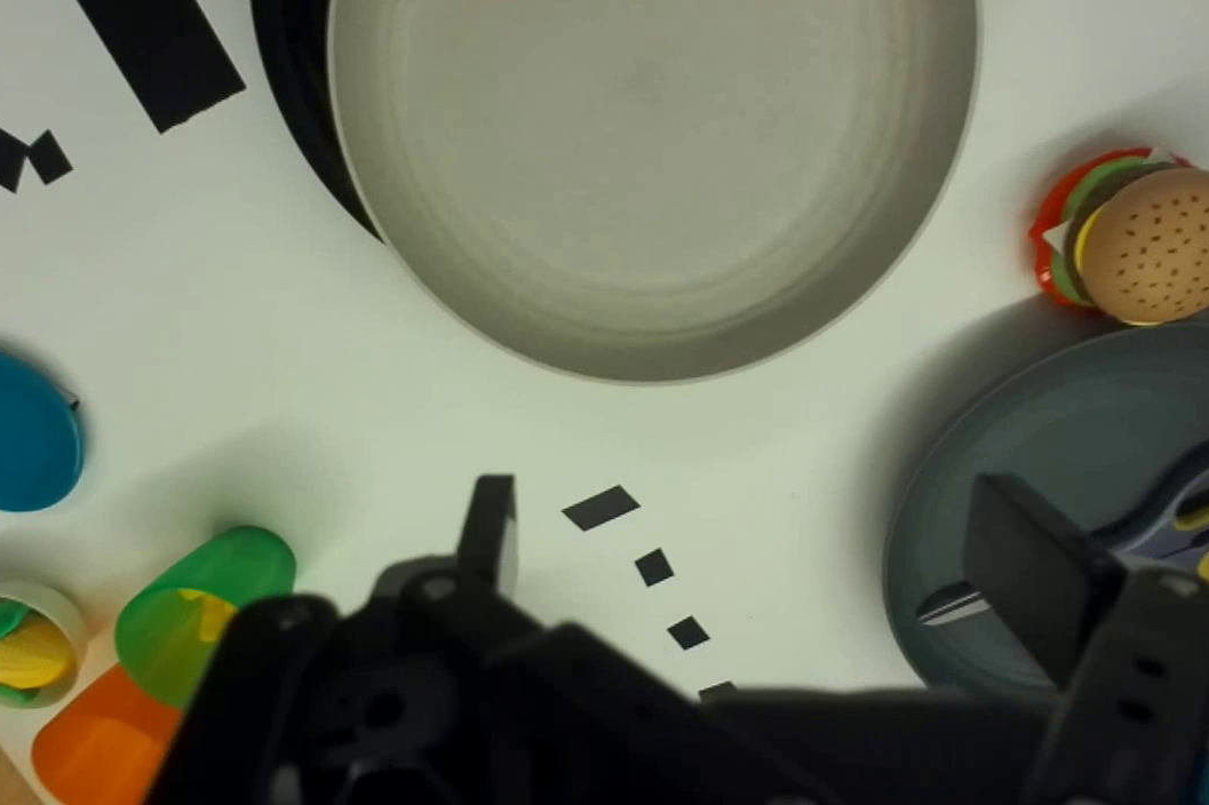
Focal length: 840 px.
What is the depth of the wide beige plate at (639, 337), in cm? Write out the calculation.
Real span ~ 24.1 cm
Edge pixels: (354, 181), (945, 181)
Span in pixels = 945 - 354 = 591 px
Distance from the camera = focal length * real span / span in pixels = 840 * 24.1 / 591 = 34.3 cm
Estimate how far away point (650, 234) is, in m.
0.382
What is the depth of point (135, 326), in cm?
43.3
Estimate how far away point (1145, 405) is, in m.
0.428
